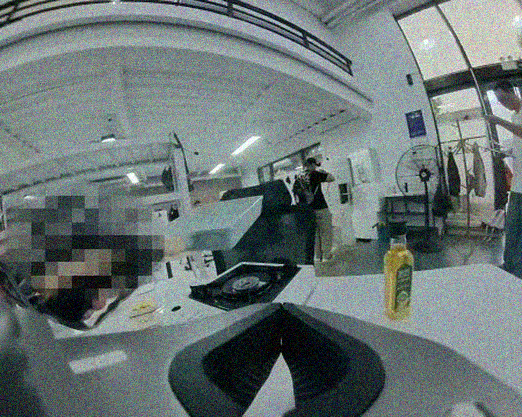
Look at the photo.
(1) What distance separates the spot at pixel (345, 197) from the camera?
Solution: 3.13 m.
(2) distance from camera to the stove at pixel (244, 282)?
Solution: 0.40 m.
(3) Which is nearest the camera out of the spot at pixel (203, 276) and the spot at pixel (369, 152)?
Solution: The spot at pixel (203, 276).
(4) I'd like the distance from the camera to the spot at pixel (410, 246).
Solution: 1.97 m.
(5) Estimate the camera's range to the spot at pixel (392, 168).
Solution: 2.59 m.
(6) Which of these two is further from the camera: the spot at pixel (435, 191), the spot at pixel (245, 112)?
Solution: The spot at pixel (245, 112).
